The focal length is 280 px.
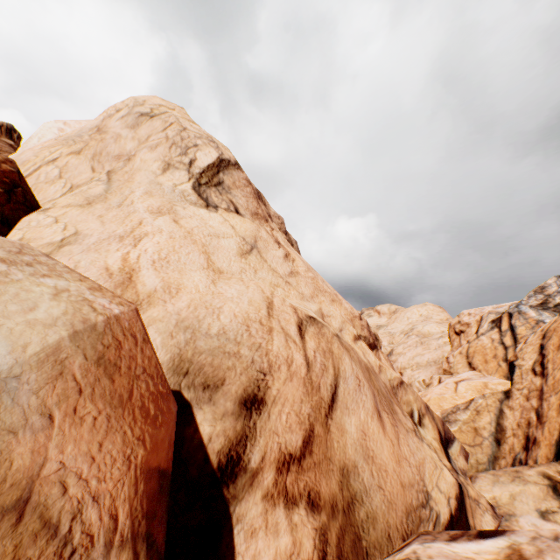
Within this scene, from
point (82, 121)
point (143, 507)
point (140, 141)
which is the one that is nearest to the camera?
point (143, 507)

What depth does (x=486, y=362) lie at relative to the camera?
990 inches

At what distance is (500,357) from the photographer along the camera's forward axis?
23.8m

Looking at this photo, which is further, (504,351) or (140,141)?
(504,351)

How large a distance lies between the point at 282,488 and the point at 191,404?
1.60 m

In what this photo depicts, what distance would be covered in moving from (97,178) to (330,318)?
740 cm

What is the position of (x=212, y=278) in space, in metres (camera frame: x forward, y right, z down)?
(5.89, -1.43, -0.03)

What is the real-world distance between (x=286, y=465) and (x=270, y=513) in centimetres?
53

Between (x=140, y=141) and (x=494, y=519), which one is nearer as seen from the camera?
(x=494, y=519)

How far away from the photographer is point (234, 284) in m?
5.77

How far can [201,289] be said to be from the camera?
17.5 feet

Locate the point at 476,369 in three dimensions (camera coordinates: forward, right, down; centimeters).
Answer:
(2611, 1832, 836)

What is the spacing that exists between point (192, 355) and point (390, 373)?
5.95m

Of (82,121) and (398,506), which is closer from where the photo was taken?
(398,506)

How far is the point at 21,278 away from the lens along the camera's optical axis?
93.3 inches

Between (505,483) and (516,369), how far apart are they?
10.2m

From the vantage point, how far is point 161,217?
641 centimetres

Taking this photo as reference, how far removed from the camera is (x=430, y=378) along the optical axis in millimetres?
29250

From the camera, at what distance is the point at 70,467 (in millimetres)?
2027

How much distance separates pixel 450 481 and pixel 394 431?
1832 millimetres

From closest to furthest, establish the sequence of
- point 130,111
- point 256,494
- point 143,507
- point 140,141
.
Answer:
point 143,507
point 256,494
point 140,141
point 130,111

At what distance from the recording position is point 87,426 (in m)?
2.15

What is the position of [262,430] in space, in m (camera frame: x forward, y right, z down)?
(3.86, -0.24, 2.08)
